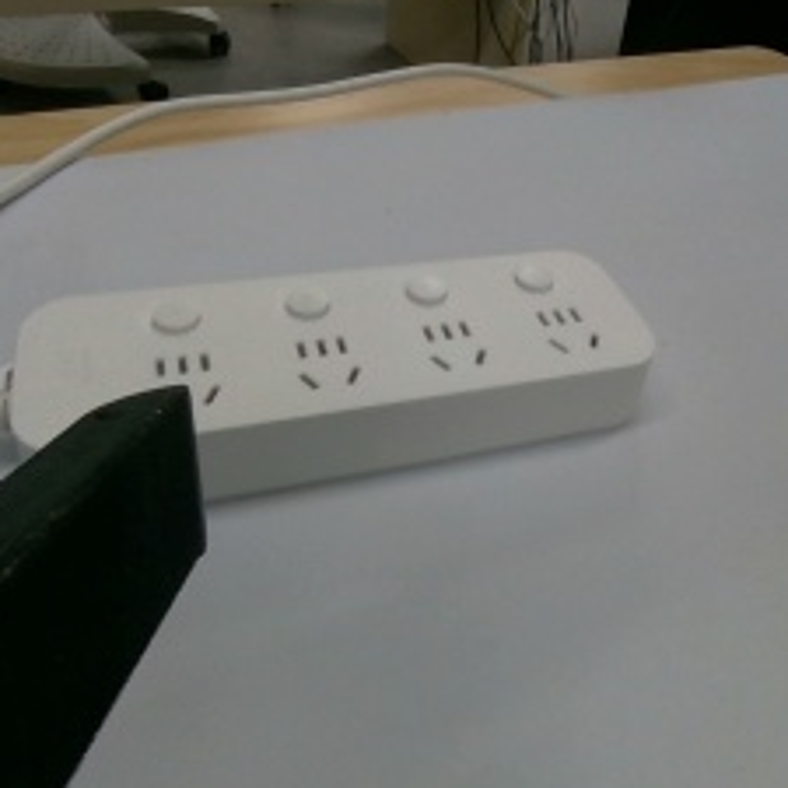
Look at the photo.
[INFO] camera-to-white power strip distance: 23.1 centimeters
